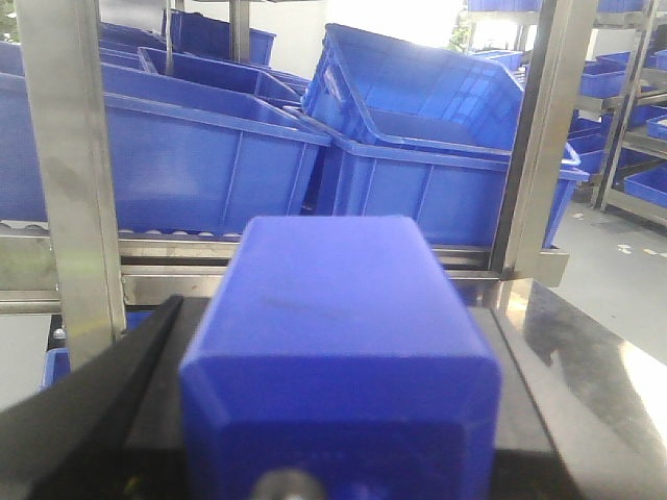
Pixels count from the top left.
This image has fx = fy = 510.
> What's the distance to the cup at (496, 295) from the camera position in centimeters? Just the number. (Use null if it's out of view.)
null
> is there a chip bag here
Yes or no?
No.
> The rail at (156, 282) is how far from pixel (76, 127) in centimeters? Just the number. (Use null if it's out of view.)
19.6
